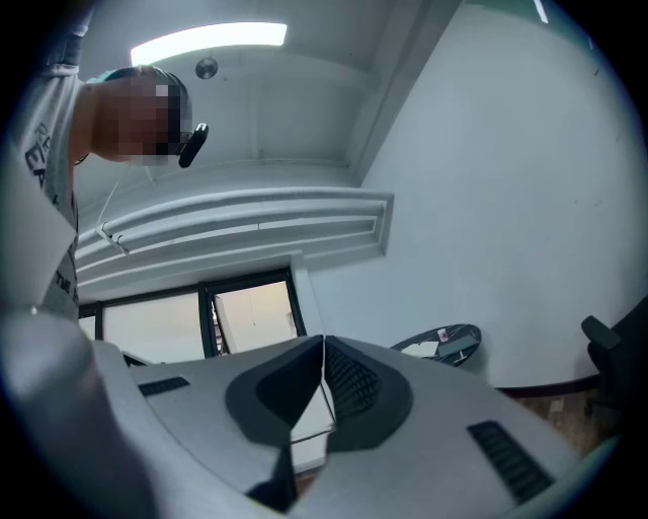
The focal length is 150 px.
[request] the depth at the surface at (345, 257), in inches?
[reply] It's roughly 61.2 inches from the lens.
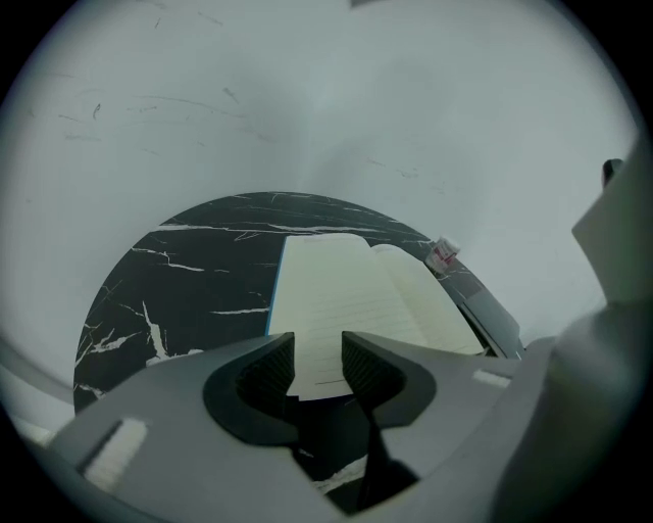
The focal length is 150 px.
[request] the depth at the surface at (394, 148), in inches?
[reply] It's roughly 17.6 inches from the lens.
